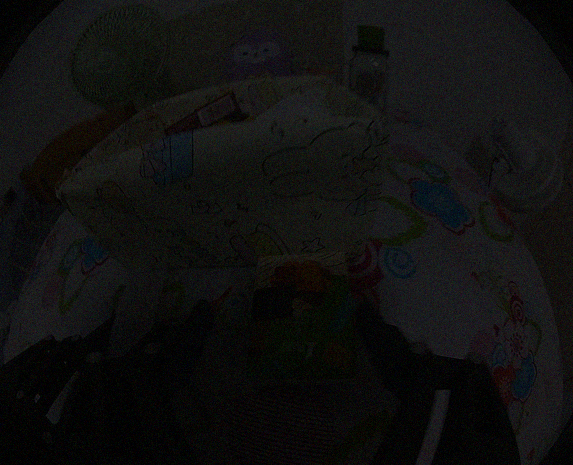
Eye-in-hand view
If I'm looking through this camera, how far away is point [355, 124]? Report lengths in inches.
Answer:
2.9
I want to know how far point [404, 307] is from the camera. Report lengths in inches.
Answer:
4.9
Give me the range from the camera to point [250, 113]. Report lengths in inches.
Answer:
7.5
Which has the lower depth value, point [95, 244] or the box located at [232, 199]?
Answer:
box located at [232, 199]
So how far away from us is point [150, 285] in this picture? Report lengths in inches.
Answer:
5.5
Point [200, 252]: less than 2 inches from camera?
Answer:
Nope
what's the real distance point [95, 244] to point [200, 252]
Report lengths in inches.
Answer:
6.9
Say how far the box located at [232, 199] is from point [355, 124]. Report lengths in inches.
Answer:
2.5
